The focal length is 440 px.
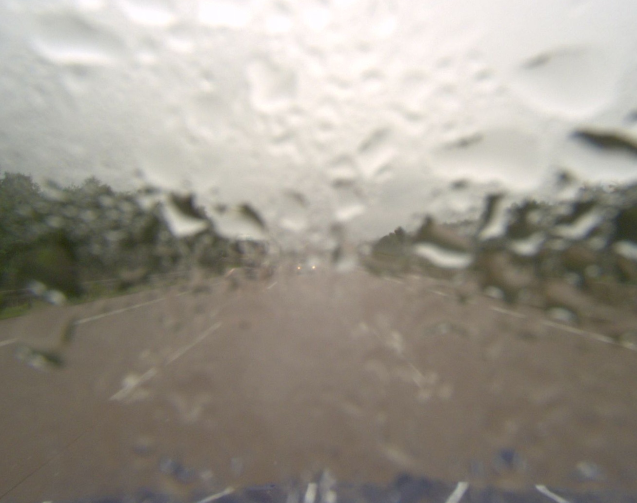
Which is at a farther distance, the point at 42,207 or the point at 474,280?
the point at 42,207

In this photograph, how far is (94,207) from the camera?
166 ft

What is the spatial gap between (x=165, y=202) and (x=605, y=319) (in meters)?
72.7

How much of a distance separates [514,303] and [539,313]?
167 cm

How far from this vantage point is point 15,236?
127 feet

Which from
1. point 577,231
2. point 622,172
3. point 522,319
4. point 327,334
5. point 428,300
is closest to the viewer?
point 327,334

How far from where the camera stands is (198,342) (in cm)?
870

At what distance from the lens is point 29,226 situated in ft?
121

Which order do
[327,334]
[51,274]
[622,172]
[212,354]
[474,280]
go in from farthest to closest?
[622,172]
[51,274]
[474,280]
[327,334]
[212,354]

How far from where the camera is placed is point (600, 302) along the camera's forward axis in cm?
945

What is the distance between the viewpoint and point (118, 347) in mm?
8598

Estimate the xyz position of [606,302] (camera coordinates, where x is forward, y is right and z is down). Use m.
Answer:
(9.27, 5.94, 1.07)

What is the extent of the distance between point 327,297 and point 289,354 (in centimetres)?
978

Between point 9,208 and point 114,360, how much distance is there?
3506 cm

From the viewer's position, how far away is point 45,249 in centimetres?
3839

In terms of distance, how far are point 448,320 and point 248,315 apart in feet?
18.5

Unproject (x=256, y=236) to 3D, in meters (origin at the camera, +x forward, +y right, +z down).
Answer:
(34.91, -5.00, -1.11)

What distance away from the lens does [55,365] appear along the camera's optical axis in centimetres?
731

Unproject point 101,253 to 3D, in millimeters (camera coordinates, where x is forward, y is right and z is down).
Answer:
(50266, -24914, 241)

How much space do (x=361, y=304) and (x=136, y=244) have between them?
162 feet

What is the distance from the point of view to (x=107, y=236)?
5301 cm

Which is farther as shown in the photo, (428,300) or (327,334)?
(428,300)

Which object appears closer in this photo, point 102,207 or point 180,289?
point 180,289
